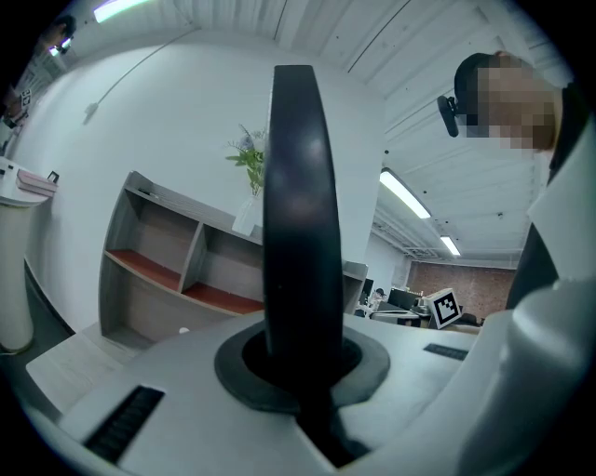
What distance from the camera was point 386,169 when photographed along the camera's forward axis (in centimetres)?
132.7

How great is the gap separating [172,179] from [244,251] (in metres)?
0.398

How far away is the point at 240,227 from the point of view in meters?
0.409

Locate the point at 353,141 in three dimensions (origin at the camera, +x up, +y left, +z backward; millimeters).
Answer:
(545, -316, -673)

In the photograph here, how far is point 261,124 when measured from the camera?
1.705 ft

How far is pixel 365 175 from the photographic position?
68.5 centimetres

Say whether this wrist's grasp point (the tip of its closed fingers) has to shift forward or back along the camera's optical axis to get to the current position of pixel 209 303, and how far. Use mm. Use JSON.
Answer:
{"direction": "forward", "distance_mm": 225}

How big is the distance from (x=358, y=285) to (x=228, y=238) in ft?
1.664

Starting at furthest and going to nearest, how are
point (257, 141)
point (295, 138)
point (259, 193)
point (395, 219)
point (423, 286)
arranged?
point (423, 286)
point (395, 219)
point (259, 193)
point (257, 141)
point (295, 138)

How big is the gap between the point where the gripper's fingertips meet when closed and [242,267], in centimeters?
43.1

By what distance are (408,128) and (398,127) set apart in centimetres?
11.8

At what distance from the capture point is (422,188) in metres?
1.767

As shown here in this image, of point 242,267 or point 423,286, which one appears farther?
point 423,286

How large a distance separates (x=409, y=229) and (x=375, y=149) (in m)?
3.230

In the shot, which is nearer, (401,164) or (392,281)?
(401,164)

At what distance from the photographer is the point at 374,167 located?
714mm

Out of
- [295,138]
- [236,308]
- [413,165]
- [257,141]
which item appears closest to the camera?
[295,138]

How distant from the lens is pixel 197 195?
43.9 centimetres

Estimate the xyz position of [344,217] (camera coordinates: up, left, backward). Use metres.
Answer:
(0.096, -0.215, -0.625)

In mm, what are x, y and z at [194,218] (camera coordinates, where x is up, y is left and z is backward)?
(53, 275, -325)

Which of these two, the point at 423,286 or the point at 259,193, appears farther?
the point at 423,286

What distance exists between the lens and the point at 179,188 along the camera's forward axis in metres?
0.416

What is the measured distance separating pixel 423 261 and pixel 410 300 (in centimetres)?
326.3

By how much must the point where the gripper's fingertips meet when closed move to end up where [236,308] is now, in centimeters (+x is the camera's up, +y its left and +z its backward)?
(-15.7, 19.0, -26.5)

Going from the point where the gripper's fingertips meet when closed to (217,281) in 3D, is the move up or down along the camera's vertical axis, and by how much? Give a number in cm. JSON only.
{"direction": "down", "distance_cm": 10.2}

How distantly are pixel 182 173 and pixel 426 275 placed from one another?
588.1 cm

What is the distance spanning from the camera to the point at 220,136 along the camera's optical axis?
0.465 m
